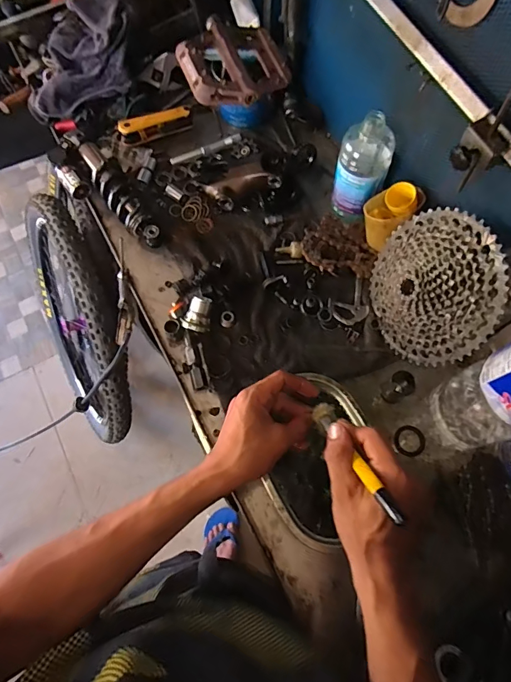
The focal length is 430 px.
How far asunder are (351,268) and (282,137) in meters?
0.281

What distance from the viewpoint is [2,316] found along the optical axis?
156.9 centimetres

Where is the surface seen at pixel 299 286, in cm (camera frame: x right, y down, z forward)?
(6.6, -8.2, 64.2)

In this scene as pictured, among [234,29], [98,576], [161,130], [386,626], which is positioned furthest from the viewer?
[161,130]

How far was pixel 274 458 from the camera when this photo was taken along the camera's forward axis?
44.0cm

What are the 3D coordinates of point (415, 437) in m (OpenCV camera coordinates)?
(0.216, 0.129, 0.575)

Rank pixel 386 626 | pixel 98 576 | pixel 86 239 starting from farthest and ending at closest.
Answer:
pixel 86 239
pixel 98 576
pixel 386 626

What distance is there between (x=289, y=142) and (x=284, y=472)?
0.551 metres

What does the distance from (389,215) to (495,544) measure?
0.448 m

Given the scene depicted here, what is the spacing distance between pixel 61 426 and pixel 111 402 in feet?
1.620

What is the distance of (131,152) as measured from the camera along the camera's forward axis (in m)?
0.740

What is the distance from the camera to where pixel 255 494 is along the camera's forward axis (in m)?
0.557

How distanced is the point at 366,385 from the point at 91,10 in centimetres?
75.4

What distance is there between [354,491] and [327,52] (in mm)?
628

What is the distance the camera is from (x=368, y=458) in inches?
15.31

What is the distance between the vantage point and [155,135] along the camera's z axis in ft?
2.436

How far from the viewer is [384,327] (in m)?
0.618

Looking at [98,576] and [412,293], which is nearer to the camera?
[98,576]

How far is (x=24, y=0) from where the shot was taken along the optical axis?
785mm

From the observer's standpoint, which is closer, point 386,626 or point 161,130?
point 386,626

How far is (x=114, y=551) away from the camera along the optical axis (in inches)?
15.22

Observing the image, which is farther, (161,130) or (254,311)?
(161,130)

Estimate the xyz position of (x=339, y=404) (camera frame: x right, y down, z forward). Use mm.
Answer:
(116, 88, 587)
